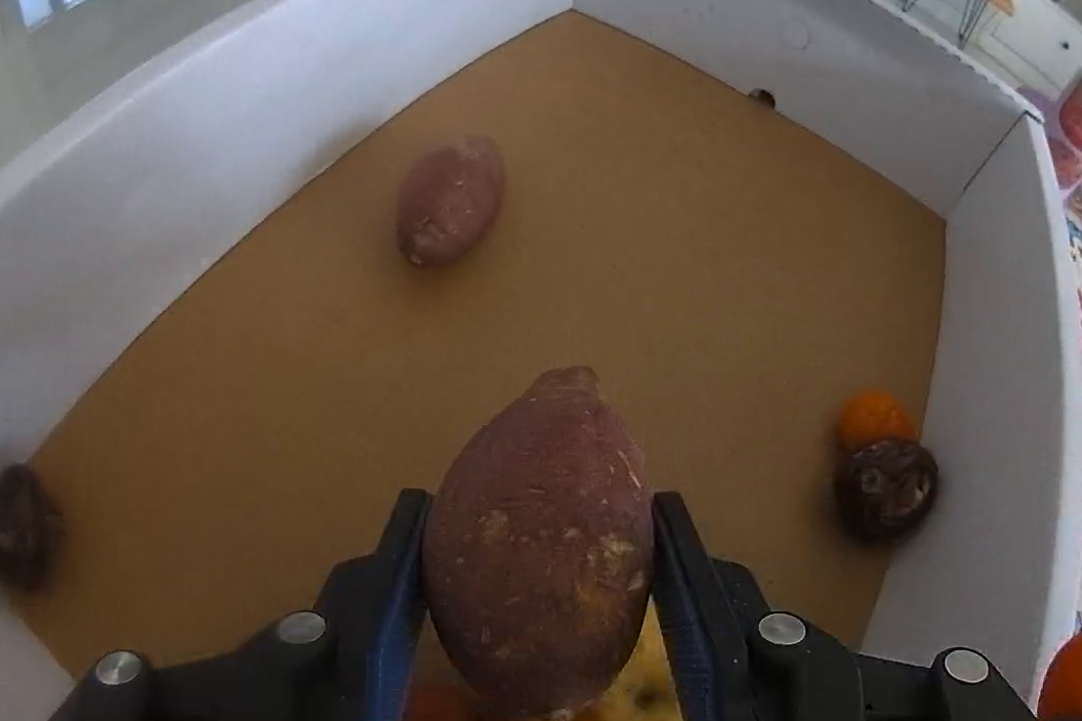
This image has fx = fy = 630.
Operator: From the camera's view, is the claim 'the brown sweet potato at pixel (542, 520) is not right of the round fruit at pixel (872, 414)' mistaken?
Robot: no
Operator: With col = int(2 * x / width), which index would the round fruit at pixel (872, 414) get, column 1 or column 0?
Robot: column 1
Operator: If a grayscale depth render shows close things white and distant things black, which would be blacker, the brown sweet potato or the round fruit at pixel (872, 414)?
Robot: the round fruit
